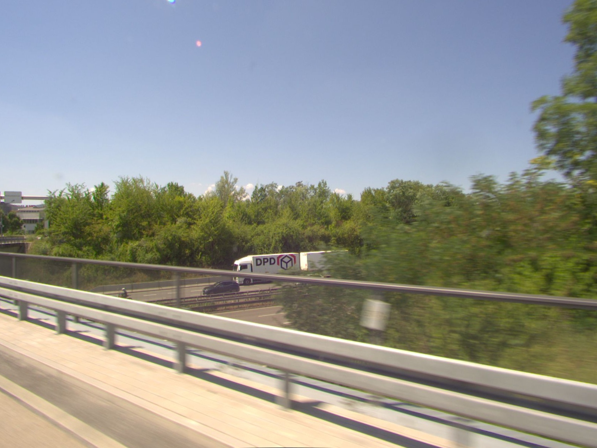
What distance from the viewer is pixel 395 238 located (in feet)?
26.7

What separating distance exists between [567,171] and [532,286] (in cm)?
447

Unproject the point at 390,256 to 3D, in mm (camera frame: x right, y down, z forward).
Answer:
(2152, 738, 8684)

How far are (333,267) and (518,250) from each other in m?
4.78

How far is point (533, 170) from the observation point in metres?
10.2

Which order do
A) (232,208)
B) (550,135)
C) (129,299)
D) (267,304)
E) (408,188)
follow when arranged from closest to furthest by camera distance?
(129,299), (550,135), (267,304), (232,208), (408,188)

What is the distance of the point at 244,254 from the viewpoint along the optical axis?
59.0 meters

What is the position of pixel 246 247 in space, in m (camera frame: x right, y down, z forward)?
(-8.40, 3.66, 58.68)

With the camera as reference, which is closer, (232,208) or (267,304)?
(267,304)

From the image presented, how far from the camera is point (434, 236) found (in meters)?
10.2

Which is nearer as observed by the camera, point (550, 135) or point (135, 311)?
point (550, 135)

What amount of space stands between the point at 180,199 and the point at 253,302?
31133 mm

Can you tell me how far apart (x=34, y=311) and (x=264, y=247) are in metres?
53.8

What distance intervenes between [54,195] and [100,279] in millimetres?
63798

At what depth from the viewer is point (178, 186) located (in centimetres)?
6531

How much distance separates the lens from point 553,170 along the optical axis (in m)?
11.0

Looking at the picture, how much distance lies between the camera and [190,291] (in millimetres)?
4303

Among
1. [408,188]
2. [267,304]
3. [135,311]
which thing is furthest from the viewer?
[408,188]

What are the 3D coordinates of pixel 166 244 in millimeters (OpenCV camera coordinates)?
(-20569, 3063, 56024)

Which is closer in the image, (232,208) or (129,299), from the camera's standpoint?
(129,299)

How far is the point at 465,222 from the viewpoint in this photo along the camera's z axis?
29.7ft

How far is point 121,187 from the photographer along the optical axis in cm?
5692

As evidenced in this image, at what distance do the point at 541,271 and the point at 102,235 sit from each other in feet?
190
